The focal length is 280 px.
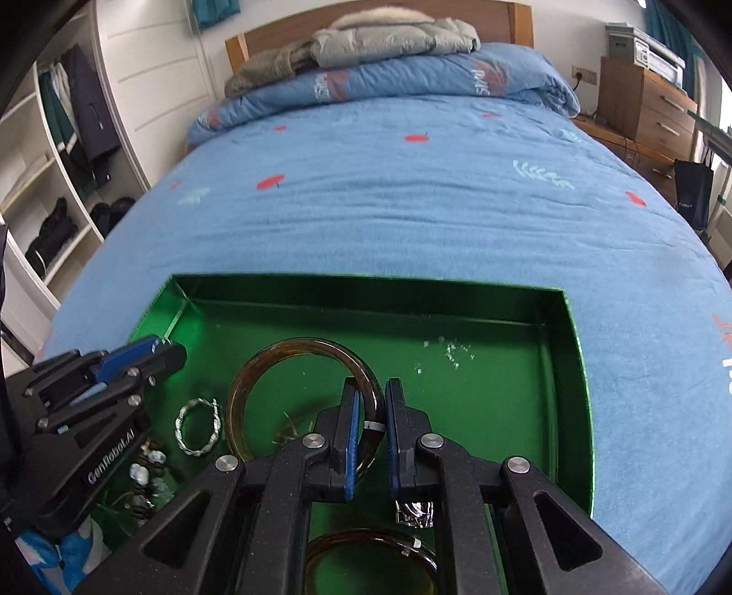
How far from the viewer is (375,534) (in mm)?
92

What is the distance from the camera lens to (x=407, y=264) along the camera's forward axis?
21.6 centimetres

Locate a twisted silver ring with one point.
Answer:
(197, 427)

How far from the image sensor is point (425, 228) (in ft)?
0.80

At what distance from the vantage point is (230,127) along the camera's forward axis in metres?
0.83

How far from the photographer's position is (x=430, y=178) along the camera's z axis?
0.31 metres

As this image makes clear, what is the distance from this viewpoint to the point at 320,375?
0.536 feet

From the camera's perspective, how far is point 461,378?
151 mm

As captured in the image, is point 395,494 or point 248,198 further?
point 248,198

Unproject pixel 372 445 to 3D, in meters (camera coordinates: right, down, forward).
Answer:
(0.000, 0.050, 0.098)

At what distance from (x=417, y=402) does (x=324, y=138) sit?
526 mm

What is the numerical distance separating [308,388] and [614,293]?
0.25 metres

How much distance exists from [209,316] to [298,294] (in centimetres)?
8.9

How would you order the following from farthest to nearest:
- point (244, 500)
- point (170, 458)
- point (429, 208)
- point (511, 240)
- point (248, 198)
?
point (248, 198), point (429, 208), point (511, 240), point (170, 458), point (244, 500)

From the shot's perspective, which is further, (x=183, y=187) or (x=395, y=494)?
(x=183, y=187)

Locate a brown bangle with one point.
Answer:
[293,361]

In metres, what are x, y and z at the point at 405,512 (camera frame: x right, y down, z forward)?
(0.014, 0.086, 0.099)

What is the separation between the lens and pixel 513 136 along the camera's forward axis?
41.9cm

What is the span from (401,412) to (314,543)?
7.8 centimetres
